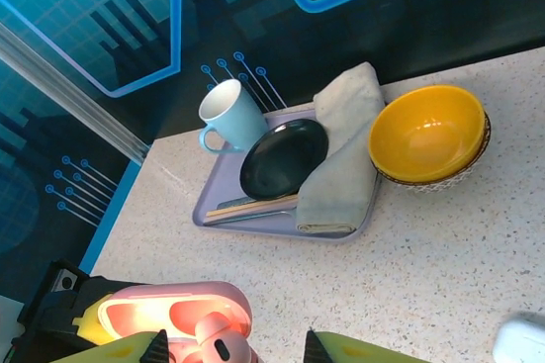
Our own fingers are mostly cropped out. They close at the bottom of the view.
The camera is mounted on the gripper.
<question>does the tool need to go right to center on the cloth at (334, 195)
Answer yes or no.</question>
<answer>yes</answer>
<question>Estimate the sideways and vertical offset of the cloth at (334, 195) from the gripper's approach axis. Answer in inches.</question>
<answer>4.9 inches right / 4.9 inches down</answer>
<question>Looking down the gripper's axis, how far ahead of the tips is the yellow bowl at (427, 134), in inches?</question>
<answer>13.9 inches</answer>
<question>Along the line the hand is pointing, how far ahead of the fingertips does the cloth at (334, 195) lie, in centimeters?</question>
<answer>36.1 centimeters</answer>
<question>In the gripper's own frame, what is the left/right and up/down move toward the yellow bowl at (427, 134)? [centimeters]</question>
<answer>21.7 centimeters right / 4.4 centimeters down</answer>
